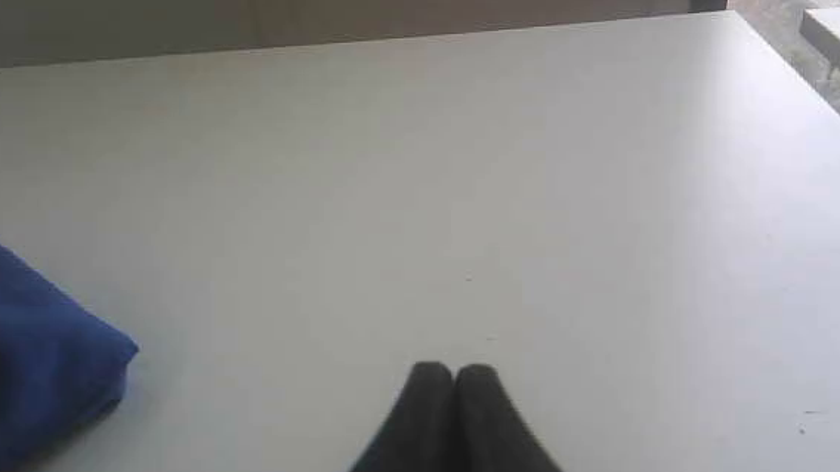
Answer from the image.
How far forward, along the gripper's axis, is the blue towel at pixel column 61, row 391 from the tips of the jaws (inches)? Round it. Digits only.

7

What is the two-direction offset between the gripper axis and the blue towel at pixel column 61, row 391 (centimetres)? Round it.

left 16, then down 10

